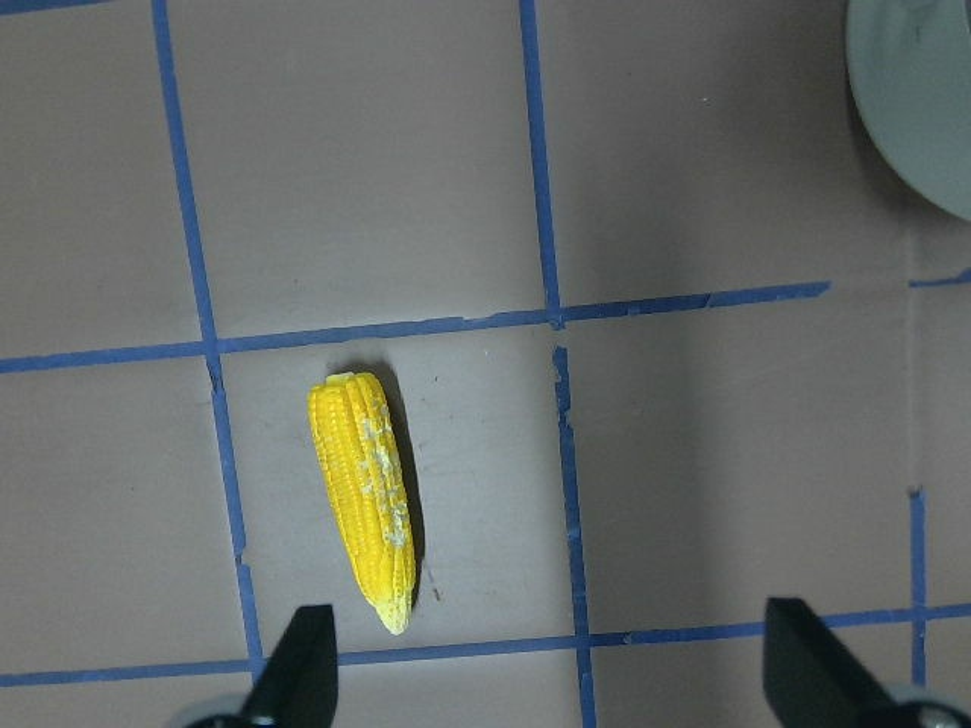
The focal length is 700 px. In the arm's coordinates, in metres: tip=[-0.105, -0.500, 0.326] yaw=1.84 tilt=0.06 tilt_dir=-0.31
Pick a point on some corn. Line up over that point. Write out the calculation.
Corn: at (345, 405)
Where the gripper would land: (523, 375)
Gap right in the image ≈ -0.113 m
Gap up in the image ≈ -0.011 m
Image right, in the arm's axes = (cos(yaw), sin(yaw)) = (cos(1.84), sin(1.84)) = (-0.266, 0.964)
Image up, in the arm's axes = (-sin(yaw), cos(yaw)) = (-0.964, -0.266)
Move = gap right × image right + gap up × image up = -0.113 × (-0.266, 0.964) + (-0.011) × (-0.964, -0.266) = (0.041, -0.106) m
New position = tip + move = (-0.105, -0.500) + (0.041, -0.106) = (-0.064, -0.606) m
Distance to move = √(0.041² + (-0.106)²) = 0.114 m
Already lined up (within 0.02 m)? 0.114 ≥ 0.02, so no
